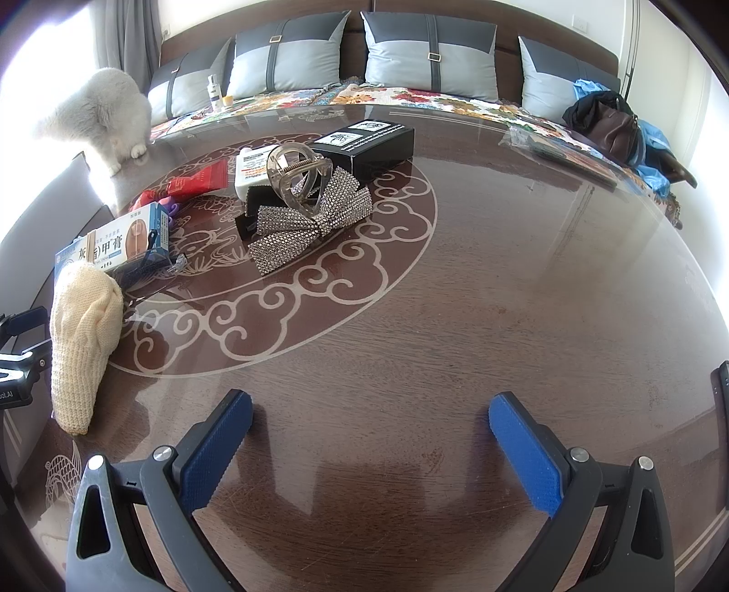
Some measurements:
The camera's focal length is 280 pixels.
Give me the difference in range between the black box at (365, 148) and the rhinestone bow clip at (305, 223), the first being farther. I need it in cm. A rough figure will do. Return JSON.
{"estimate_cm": 4}
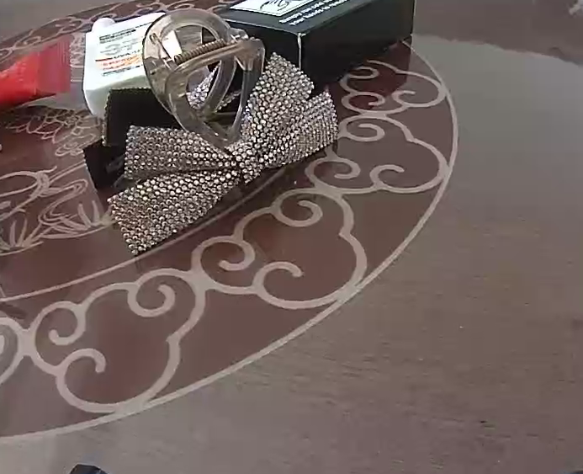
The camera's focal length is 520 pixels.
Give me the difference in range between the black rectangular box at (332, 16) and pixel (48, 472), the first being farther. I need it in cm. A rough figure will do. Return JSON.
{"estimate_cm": 10}
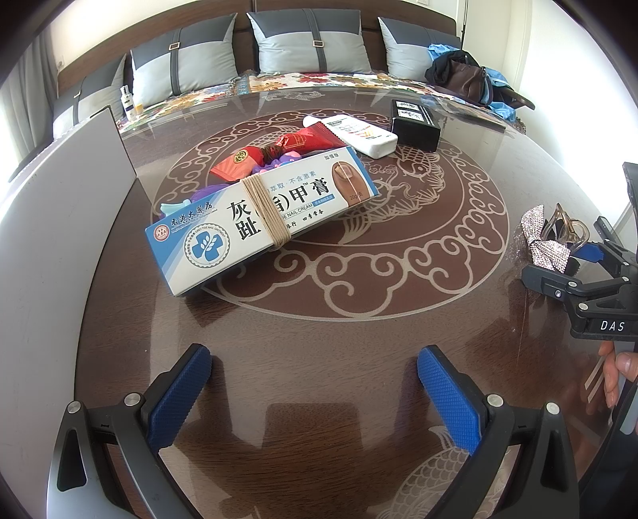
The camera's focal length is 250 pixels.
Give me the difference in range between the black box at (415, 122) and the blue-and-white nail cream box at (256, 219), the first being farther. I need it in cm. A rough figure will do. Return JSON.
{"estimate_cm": 9}
